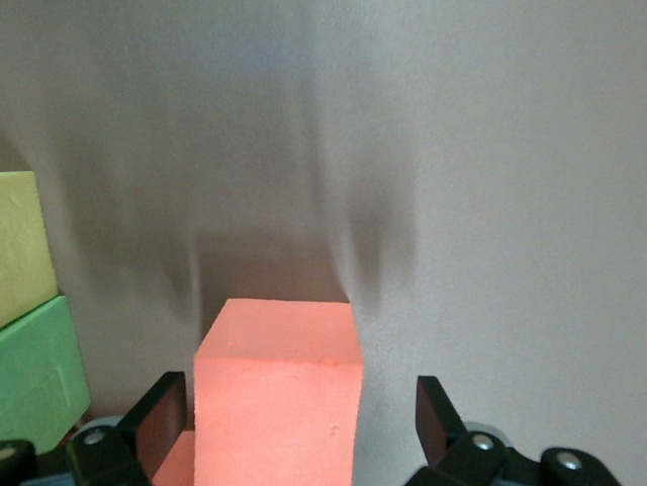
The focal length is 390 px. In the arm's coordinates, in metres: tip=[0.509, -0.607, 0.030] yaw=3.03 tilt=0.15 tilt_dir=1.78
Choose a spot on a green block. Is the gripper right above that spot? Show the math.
Green block: pixel (35, 366)
Spot straight below the gripper: (302, 395)
Offset right in the picture: about -0.114 m
Offset up in the picture: about 0.012 m
Picture right, in the arm's axes = (cos(yaw), sin(yaw)) = (cos(3.03), sin(3.03)) = (-0.994, 0.111)
Picture up, in the arm's axes = (-sin(yaw), cos(yaw)) = (-0.111, -0.994)
Move = offset right * picture right + offset up * picture up = -0.114 * (-0.994, 0.111) + 0.012 * (-0.111, -0.994) = (0.112, -0.025) m
Goal = tip + move = (0.509, -0.607) + (0.112, -0.025) = (0.621, -0.632) m
Distance to move = sqrt(0.112^2 + (-0.025)^2) = 0.115 m
Lined up (within 0.02 m)? 0.115 >= 0.02, so no
